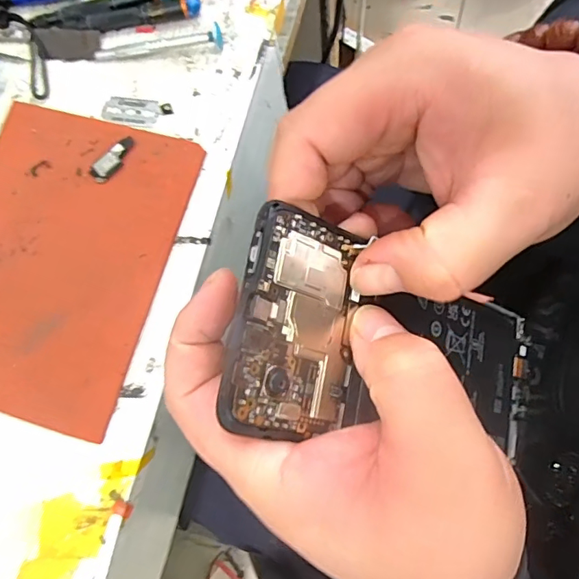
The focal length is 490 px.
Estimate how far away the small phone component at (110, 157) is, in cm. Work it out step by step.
Edge pixels: (93, 178), (133, 141)
True size ≈ 3.8 cm
Size in the image = √((133 - 93)² + (178 - 141)²) = 54 px
Distance = focal length × true size / size in the image = 490 × 3.8 / 54 = 34.5 cm
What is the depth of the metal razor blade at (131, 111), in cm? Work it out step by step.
Edge pixels: (102, 108), (162, 114)
True size ≈ 4.3 cm
Size in the image = √((162 - 102)² + (114 - 108)²) = 60 px
Distance = focal length × true size / size in the image = 490 × 4.3 / 60 = 35.1 cm
